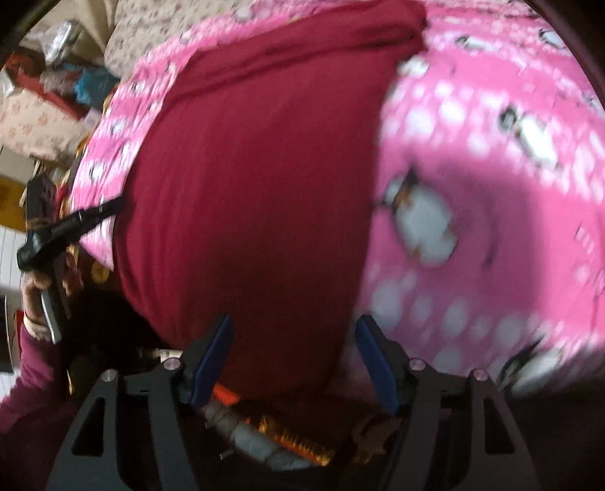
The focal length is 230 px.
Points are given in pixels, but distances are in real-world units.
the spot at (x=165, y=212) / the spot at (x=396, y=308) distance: 216 mm.
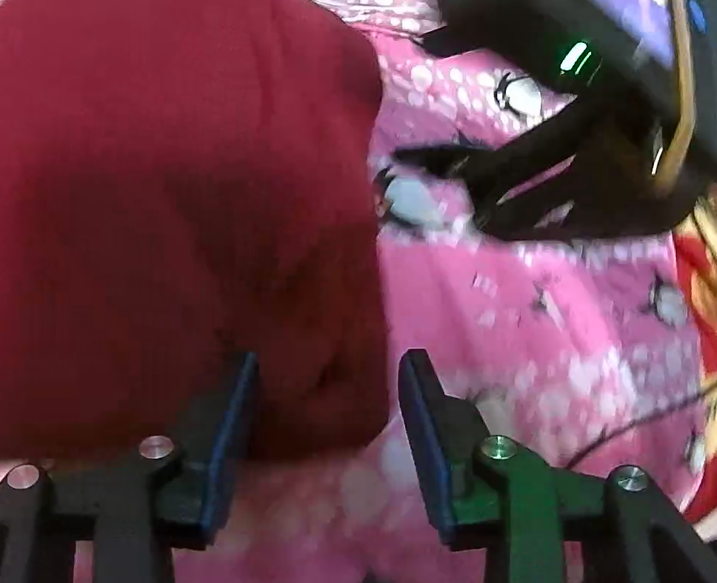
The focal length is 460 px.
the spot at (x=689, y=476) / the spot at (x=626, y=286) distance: 187 mm.
